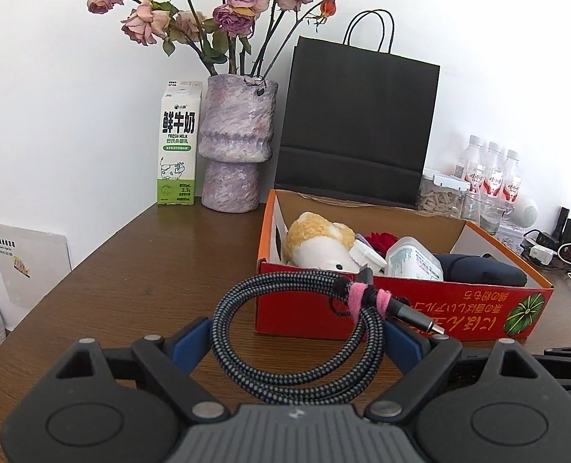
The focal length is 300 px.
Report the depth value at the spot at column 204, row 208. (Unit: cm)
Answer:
54
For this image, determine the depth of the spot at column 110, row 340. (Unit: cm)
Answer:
21
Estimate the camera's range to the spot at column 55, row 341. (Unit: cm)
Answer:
19
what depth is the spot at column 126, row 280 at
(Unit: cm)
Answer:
30
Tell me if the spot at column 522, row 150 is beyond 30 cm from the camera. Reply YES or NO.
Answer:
YES
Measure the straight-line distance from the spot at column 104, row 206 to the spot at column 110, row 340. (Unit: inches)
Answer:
22
